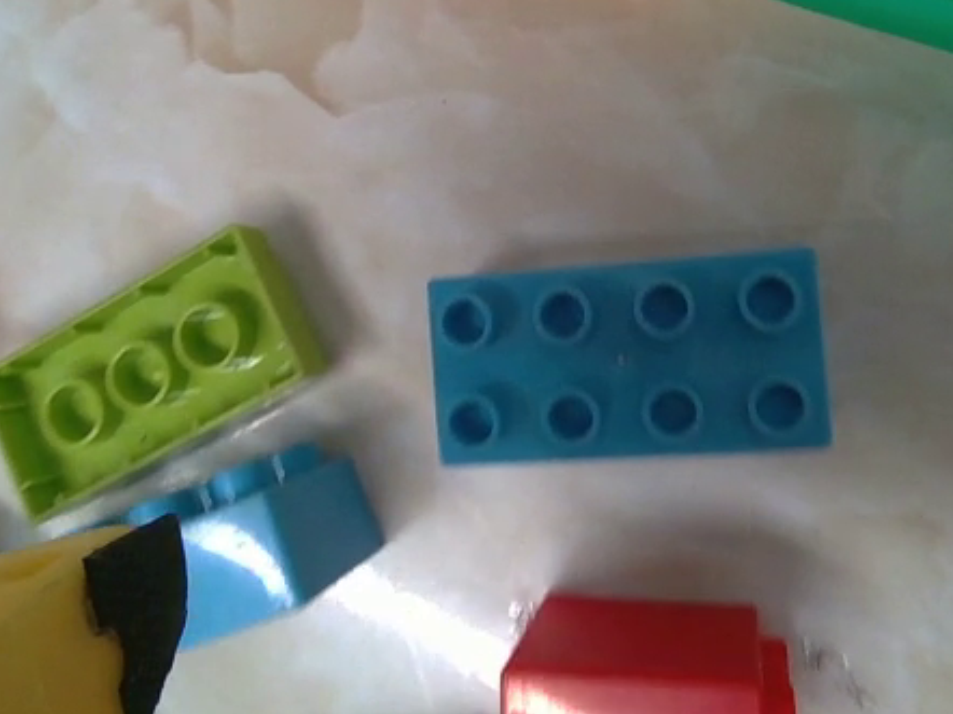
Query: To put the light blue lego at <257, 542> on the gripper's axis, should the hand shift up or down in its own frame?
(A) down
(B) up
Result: A
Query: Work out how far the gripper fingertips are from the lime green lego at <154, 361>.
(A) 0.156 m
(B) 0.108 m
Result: B
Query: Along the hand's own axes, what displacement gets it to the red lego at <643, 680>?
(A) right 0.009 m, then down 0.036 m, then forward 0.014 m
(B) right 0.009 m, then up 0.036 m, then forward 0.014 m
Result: A
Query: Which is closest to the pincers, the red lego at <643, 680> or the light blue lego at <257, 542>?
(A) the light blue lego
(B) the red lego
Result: B
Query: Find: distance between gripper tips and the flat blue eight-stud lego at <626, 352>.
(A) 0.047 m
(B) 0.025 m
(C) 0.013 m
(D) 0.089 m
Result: A
